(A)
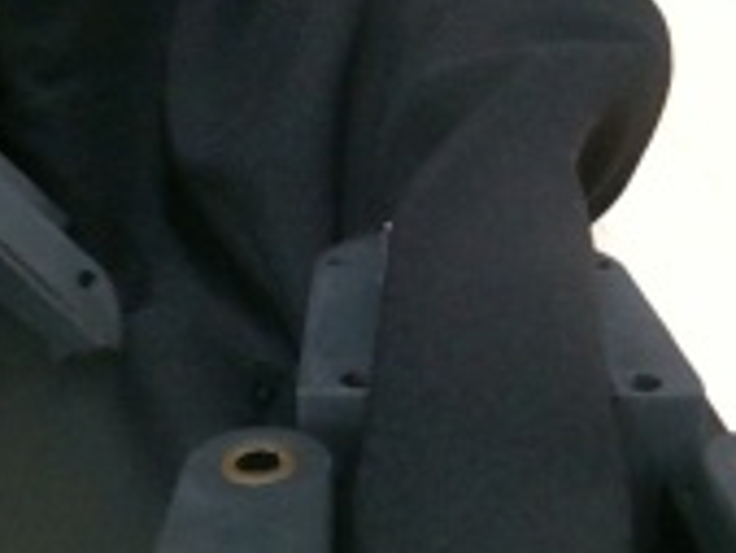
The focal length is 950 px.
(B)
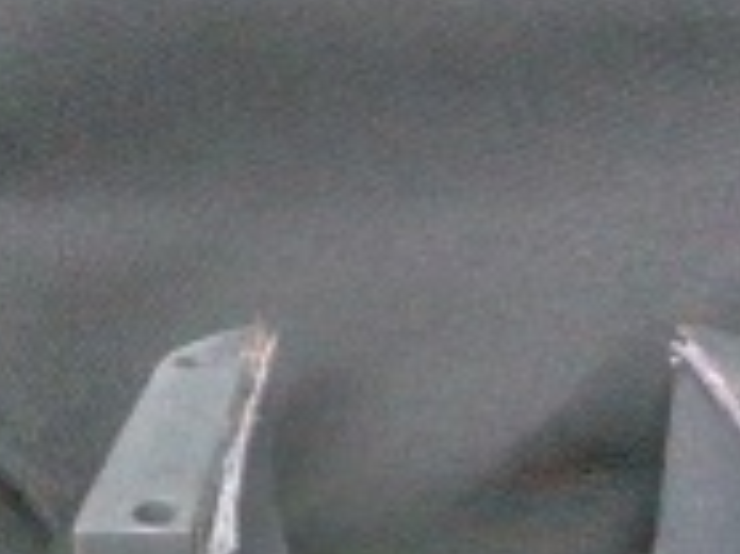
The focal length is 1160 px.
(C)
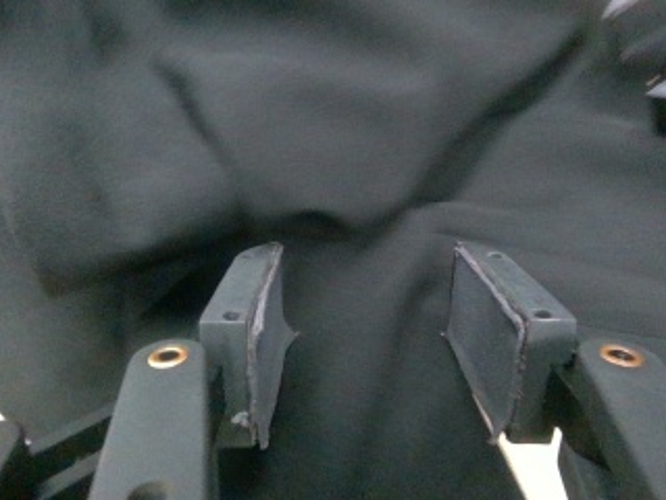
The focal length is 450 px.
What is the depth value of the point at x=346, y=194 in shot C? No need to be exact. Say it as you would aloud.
five inches
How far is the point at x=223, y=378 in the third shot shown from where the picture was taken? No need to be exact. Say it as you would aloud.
three inches
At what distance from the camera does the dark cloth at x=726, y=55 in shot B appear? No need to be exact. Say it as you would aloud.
six inches
